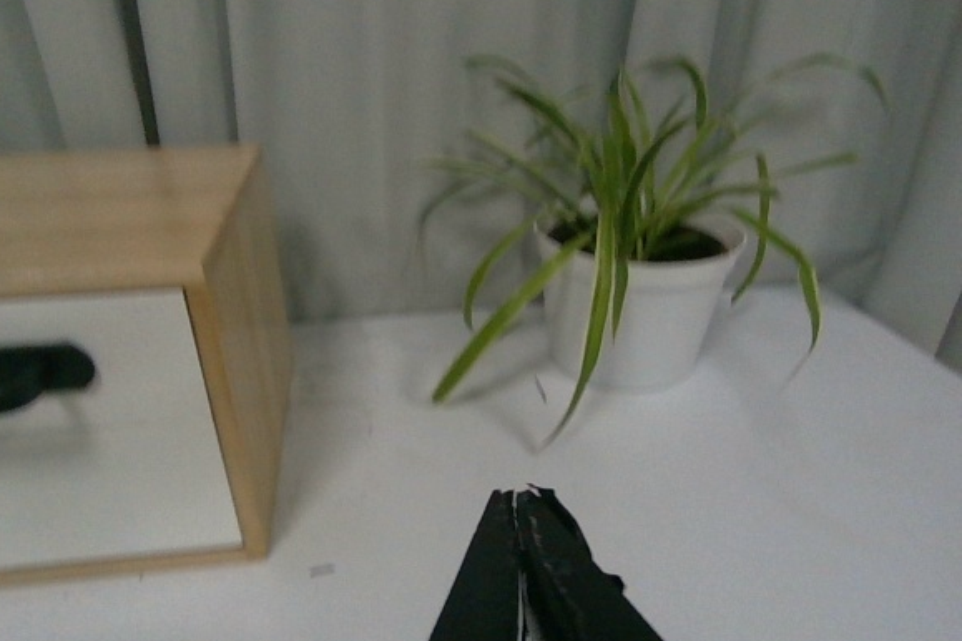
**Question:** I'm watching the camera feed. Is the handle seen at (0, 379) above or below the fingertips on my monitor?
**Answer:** above

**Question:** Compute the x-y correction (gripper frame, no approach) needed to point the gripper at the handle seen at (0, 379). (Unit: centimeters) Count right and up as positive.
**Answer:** (-21.6, -9.9)

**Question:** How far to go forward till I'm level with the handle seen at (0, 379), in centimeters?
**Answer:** 19.1

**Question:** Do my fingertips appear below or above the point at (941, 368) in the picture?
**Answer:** below

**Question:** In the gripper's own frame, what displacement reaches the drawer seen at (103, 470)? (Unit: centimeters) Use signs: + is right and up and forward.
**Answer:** (-19.6, -17.7, 21.7)

